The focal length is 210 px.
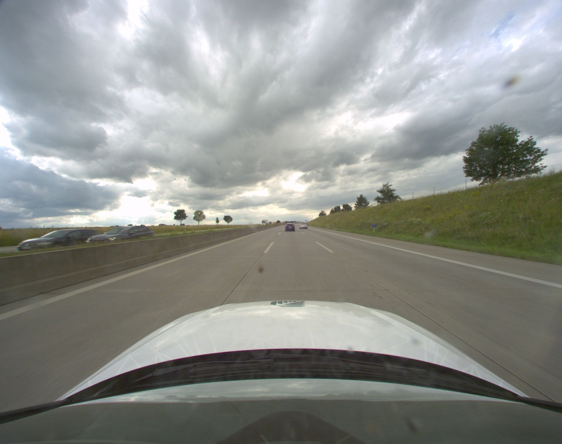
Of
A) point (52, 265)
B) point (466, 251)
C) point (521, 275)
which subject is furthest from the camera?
point (466, 251)

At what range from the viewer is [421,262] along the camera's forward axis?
25.0 feet

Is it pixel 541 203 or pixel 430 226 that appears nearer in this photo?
pixel 541 203

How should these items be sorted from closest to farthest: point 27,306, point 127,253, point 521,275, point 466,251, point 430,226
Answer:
1. point 27,306
2. point 521,275
3. point 127,253
4. point 466,251
5. point 430,226

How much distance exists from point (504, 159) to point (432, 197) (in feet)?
27.0

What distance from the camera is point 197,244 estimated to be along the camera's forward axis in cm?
1317

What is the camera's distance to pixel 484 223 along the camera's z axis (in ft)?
48.9

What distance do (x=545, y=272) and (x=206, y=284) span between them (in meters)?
9.35

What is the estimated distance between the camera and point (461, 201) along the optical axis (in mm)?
20925

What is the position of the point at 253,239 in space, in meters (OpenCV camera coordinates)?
(-2.89, 1.73, 19.34)

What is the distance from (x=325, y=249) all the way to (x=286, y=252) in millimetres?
2281

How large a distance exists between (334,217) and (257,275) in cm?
7377

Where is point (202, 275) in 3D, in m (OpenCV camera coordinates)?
(-2.44, 1.60, 6.23)

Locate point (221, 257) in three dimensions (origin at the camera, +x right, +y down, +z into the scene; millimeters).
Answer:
(-2888, 1631, 9563)

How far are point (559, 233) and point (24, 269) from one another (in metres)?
19.8

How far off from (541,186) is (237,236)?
26034 mm

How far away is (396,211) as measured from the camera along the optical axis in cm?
3367

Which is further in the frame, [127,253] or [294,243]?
[294,243]

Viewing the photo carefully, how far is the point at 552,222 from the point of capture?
37.5 ft

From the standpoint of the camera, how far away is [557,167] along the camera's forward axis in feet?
54.7

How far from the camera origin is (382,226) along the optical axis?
28.7m

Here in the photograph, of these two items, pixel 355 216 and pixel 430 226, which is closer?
pixel 430 226

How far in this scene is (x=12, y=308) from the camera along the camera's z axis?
12.8 feet
